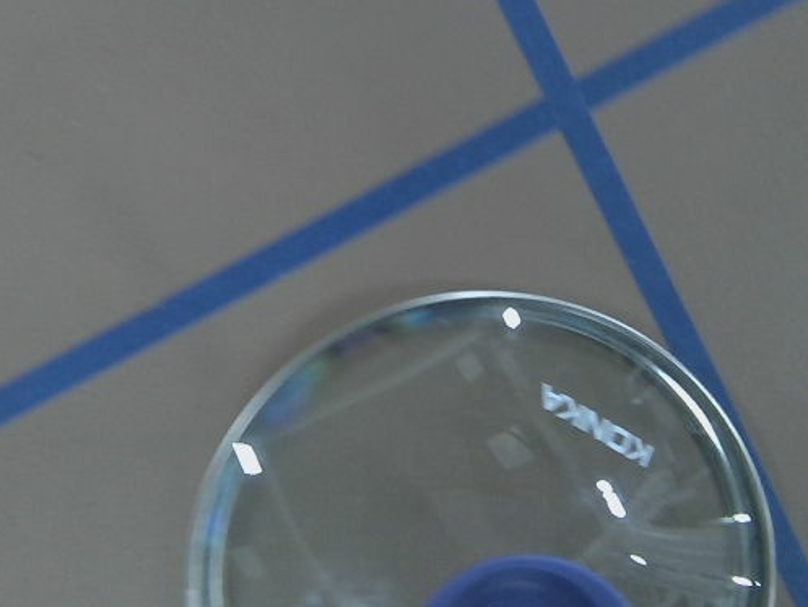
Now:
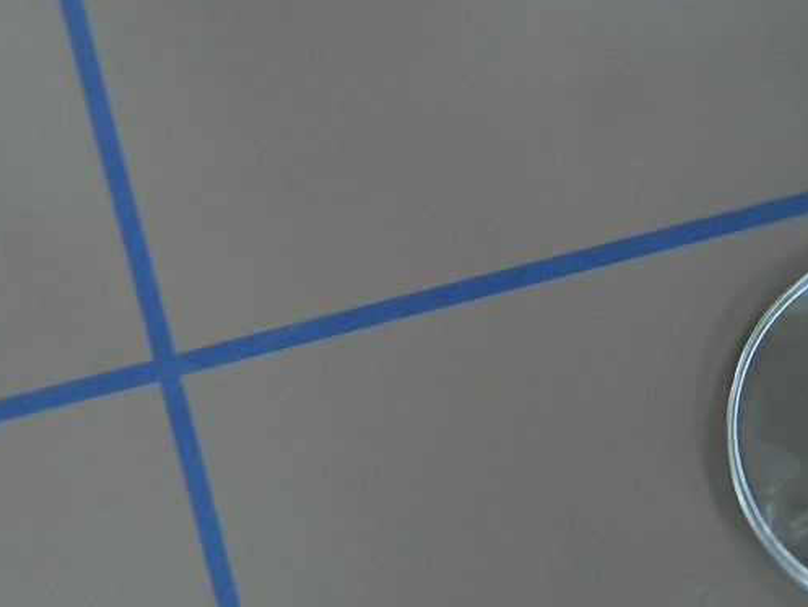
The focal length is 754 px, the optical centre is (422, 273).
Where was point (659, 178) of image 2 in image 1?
[14, 286]
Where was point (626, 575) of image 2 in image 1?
out of view
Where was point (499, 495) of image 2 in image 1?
out of view
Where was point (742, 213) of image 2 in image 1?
[163, 311]
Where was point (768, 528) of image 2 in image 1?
out of view
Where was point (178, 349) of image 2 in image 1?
out of view
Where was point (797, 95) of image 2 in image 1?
[209, 98]
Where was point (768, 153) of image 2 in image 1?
[183, 205]
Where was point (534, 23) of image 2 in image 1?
out of view
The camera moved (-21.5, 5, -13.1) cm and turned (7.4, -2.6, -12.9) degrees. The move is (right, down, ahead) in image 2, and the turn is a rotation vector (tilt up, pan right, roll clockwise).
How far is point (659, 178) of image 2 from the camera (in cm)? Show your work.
Match in image 1: (14, 286)
Lens distortion: small
With the camera's turn undone = (14, 286) rotated by (-7.4, 2.6, 12.9) degrees = (52, 296)
Parallax in x = 52 - 659 = -607 px
Pixels from centre = 52 - 422 = -370 px
Depth = (focal length * move right - pixels from centre * move ahead) / parallax = (754 * (-21.5) - (-370) * (-13.1)) / (-607) = (-16211 - 4847) / (-607) = -21058 / (-607) = 34.7 cm
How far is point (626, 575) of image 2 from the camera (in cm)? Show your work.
Match in image 1: out of view, so can't triangulate
Depth ≈ 34.2 cm
